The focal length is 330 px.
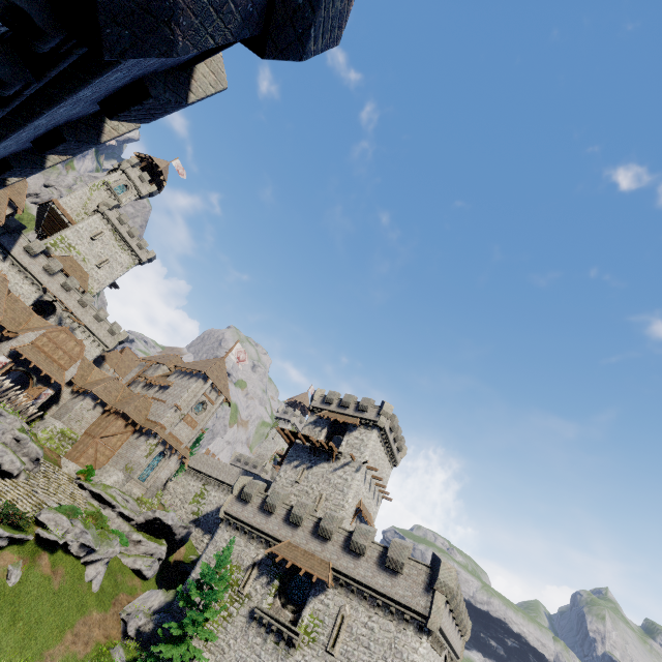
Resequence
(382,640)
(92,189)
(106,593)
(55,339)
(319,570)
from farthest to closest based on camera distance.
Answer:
(92,189), (55,339), (106,593), (319,570), (382,640)

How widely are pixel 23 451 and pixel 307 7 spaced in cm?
3753

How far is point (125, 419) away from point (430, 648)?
36756 millimetres

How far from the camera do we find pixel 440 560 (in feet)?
76.8

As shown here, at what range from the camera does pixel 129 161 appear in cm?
6081

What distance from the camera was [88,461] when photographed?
3597 centimetres

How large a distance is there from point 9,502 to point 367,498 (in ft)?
106

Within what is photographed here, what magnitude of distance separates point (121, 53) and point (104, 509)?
42.6 m

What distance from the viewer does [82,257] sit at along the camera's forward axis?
2115 inches

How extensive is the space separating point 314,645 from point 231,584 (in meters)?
8.48

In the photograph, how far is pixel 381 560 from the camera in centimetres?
2495

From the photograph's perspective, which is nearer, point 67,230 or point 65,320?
point 65,320

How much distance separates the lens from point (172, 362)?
165 ft

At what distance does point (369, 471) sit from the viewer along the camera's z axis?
127ft

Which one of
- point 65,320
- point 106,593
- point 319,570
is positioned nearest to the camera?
point 319,570

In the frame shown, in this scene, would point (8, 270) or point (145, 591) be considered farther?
point (8, 270)

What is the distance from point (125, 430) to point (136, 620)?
19115mm

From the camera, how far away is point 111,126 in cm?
734

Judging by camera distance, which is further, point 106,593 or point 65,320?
point 65,320

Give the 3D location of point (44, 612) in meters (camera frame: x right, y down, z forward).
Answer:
(-19.10, 18.83, 22.11)

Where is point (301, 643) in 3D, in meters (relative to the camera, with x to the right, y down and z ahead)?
(-2.06, 21.88, 23.14)

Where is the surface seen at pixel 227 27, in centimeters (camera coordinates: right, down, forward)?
(-104, -305, 332)

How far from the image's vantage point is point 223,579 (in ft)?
81.7
